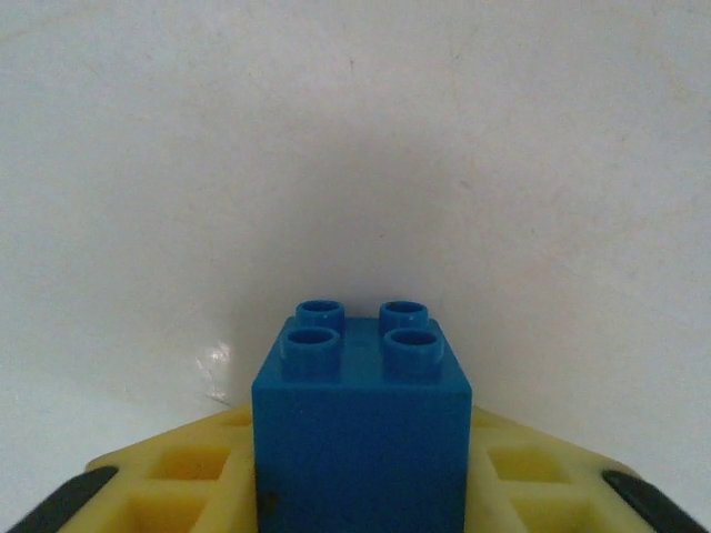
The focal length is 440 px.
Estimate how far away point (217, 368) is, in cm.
9.6
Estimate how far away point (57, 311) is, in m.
0.095
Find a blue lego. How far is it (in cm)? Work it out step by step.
Position in the image: (361, 400)
Endpoints: (253, 416), (470, 416)
Apparent size = 470 − 253 = 217 px
Physical size ≈ 3.2 cm
Depth = focal length × physical size ÷ apparent size = 440 × 3.2 ÷ 217 = 6.5 cm
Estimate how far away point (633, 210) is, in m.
0.085
